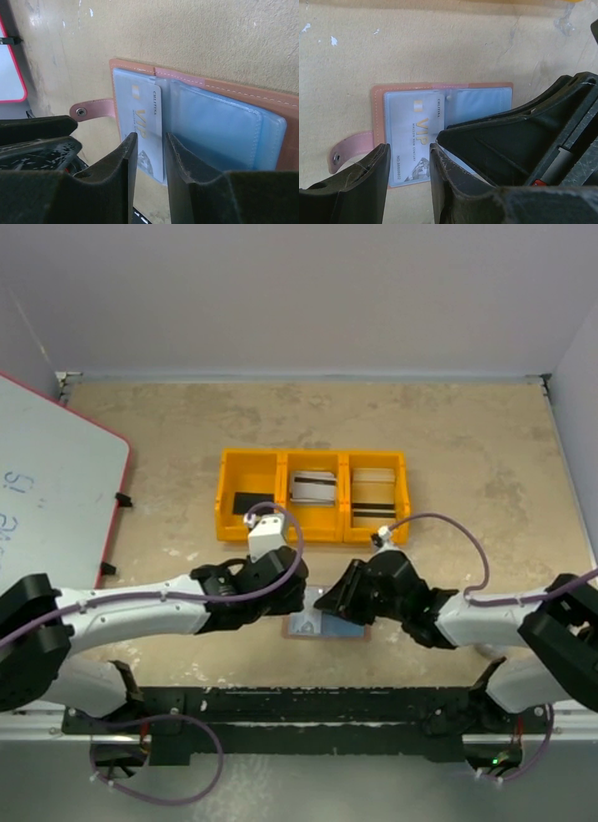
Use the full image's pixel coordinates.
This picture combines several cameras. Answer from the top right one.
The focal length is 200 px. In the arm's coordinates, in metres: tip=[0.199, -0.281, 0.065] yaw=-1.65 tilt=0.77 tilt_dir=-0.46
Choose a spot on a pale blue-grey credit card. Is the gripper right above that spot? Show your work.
Pale blue-grey credit card: pixel (412, 135)
Going straight down, the gripper lands at: (393, 133)
Offset right in the picture ≈ 0.019 m
Offset up in the picture ≈ -0.003 m
Picture right, in the arm's axes = (cos(yaw), sin(yaw)) = (cos(-1.65), sin(-1.65)) = (-0.079, -0.997)
Picture up, in the arm's axes = (-sin(yaw), cos(yaw)) = (0.997, -0.079)
Move = offset right * picture right + offset up * picture up = 0.019 * (-0.079, -0.997) + (-0.003) * (0.997, -0.079) = (-0.004, -0.019) m
Goal = tip + move = (0.199, -0.281) + (-0.004, -0.019) = (0.195, -0.300) m
Length of the move = sqrt((-0.004)^2 + (-0.019)^2) = 0.019 m
Lined up (within 0.02 m)? 0.019 < 0.02, so yes
